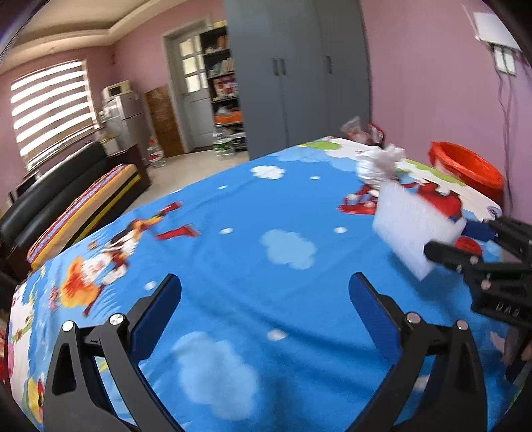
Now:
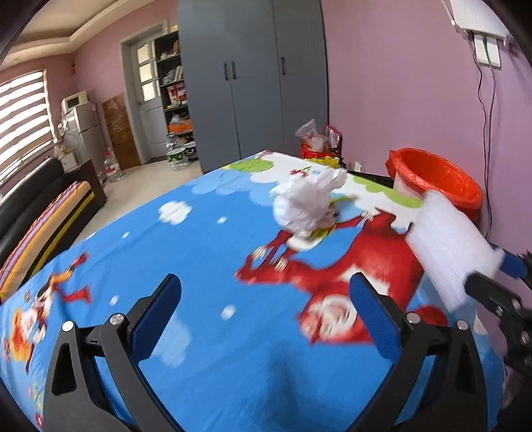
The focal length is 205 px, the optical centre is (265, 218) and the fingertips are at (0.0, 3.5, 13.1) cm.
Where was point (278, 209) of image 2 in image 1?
[361, 169]
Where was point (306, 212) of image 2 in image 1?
[384, 171]
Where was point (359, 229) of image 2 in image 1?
[416, 190]
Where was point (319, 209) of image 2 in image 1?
[390, 171]
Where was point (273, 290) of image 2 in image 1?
[369, 218]
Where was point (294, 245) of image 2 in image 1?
[375, 194]
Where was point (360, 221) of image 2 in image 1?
[415, 185]
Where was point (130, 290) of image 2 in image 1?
[244, 224]
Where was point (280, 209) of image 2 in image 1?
[364, 169]
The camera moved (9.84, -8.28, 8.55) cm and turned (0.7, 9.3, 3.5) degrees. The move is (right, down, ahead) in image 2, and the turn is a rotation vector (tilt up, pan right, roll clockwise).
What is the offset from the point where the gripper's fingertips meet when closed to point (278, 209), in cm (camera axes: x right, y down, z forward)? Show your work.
Match in image 1: (361, 169)
Lens distortion: too large to triangulate
Estimated depth ≈ 27.2 cm
Right of the camera = (x − centre x) × depth ÷ focal length = (278 − 265) × 27.2 ÷ 205 = 1.7 cm
Down from the camera = (y − centre y) × depth ÷ focal length = (209 − 218) × 27.2 ÷ 205 = -1.2 cm
From the fingertips = (right, down, depth) − fingertips = (1.7, -1.2, 27.2) − (0.0, 3.5, 13.1) = (1.7, -4.7, 14.1) cm
Between the fingers? no
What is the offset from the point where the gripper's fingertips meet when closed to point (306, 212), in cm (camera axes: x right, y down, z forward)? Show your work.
Match in image 1: (384, 171)
Lens distortion: too large to triangulate
Estimated depth ≈ 25.8 cm
Right of the camera ≈ 5.3 cm
Down from the camera ≈ -0.7 cm
From the fingertips = (right, down, depth) − fingertips = (5.3, -0.7, 25.8) − (0.0, 3.5, 13.1) = (5.3, -4.2, 12.7) cm
Between the fingers? no
